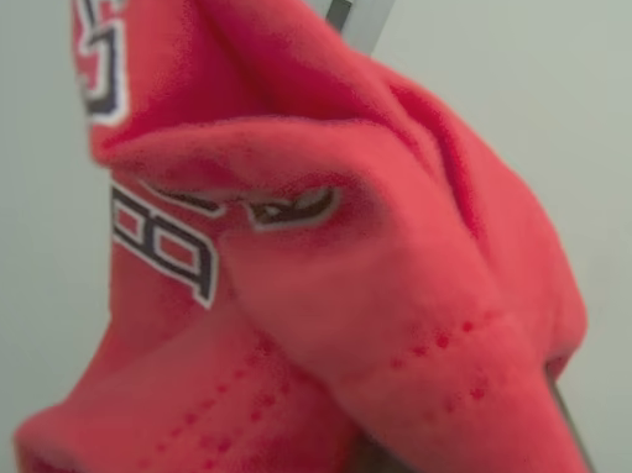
Estimate depth: the point at (11, 94). Roughly is fine.

around 62 cm

Say the depth of the point at (490, 106). Roughly is fine.

around 66 cm

Not the pixel distance, the real one: how far is the point at (490, 106) from the point at (11, 94)? Roughly is fine.

around 47 cm

Camera-to-point at (573, 110) range? Roughly is fine.

around 67 cm

